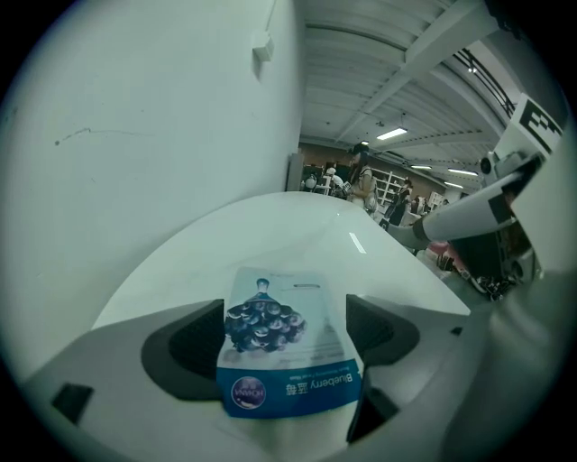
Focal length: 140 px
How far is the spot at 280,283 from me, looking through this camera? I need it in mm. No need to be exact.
162 millimeters
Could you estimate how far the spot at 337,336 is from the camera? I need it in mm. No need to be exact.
109 millimeters
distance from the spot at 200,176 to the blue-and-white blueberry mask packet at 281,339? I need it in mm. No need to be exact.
329 millimeters
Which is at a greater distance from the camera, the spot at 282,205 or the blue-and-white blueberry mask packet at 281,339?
the spot at 282,205
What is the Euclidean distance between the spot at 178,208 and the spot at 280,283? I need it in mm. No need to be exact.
238 millimeters
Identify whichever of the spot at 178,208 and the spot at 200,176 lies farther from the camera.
the spot at 200,176
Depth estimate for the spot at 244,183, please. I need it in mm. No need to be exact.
491 millimeters
